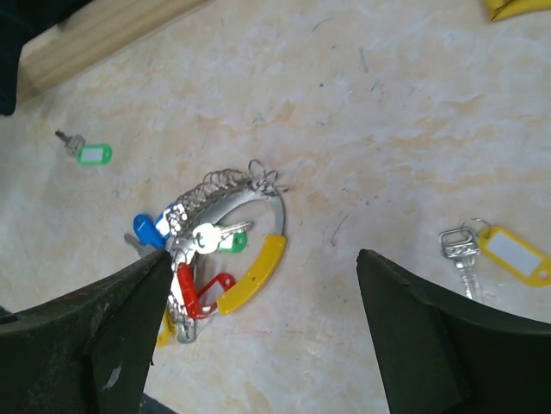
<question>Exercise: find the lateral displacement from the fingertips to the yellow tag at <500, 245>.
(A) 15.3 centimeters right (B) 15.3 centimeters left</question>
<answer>A</answer>
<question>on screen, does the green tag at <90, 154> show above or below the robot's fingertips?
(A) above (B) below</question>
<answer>A</answer>
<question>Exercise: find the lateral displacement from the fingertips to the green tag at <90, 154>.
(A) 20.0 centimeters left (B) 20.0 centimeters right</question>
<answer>A</answer>
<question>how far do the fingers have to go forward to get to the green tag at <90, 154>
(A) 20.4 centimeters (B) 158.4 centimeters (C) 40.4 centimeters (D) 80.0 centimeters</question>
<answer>A</answer>
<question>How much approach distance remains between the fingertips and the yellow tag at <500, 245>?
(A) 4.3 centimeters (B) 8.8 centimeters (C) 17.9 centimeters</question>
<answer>A</answer>
